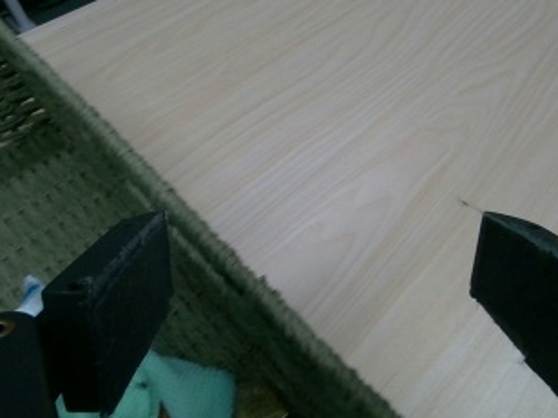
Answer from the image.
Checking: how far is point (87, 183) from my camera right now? I'd say 11.0 in.
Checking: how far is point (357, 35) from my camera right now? I'd say 15.1 in.
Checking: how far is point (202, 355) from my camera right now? I'd say 8.6 in.
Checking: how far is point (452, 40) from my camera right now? I'd say 15.0 in.
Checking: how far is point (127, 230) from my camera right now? I'd say 3.4 in.
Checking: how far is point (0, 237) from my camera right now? I'd say 10.1 in.
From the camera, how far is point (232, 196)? Estimated at 11.1 in.
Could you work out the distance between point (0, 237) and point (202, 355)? I get 6.2 in.
